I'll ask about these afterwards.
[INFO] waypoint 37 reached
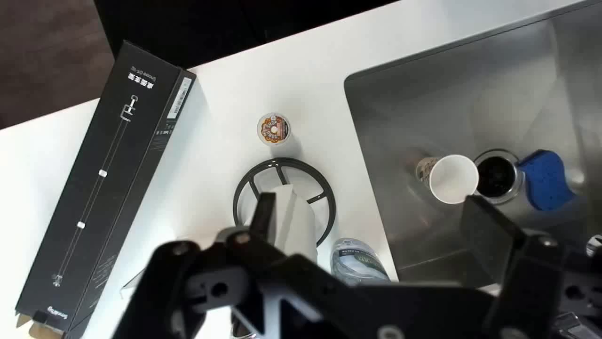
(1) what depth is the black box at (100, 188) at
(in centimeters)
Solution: 49.0
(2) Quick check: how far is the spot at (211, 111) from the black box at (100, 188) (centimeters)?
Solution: 19.3
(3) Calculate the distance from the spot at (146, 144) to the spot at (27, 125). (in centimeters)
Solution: 23.2
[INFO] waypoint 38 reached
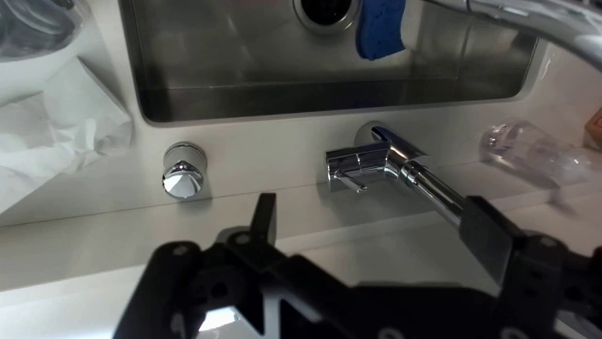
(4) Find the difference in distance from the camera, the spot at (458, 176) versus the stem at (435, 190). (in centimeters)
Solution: 17.4
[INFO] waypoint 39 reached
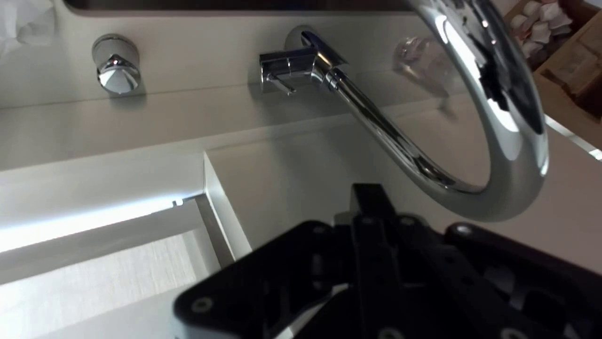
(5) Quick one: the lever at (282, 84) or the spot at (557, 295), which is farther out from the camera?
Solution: lever at (282, 84)
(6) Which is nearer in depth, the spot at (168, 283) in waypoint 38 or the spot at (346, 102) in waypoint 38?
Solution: spot at (168, 283) in waypoint 38
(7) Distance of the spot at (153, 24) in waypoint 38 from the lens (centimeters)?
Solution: 48.4
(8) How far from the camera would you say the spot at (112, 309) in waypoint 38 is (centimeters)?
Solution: 34.6
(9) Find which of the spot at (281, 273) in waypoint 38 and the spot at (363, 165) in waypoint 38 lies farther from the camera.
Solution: spot at (363, 165) in waypoint 38
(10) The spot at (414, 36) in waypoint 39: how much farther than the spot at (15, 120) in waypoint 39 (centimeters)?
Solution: 24.1
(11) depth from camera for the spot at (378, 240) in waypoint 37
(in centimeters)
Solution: 56.7
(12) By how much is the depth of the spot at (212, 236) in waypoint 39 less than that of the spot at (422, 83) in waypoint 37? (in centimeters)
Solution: 25.9
